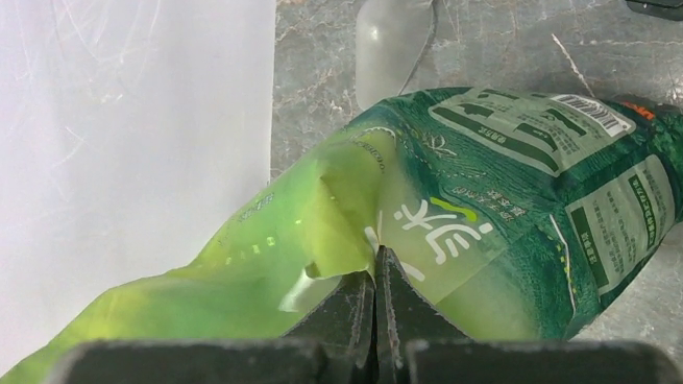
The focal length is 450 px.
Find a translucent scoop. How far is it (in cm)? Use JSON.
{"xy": [394, 21], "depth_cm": 34.7}
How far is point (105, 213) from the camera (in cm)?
55.6
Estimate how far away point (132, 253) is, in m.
0.604
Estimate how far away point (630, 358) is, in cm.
3.4
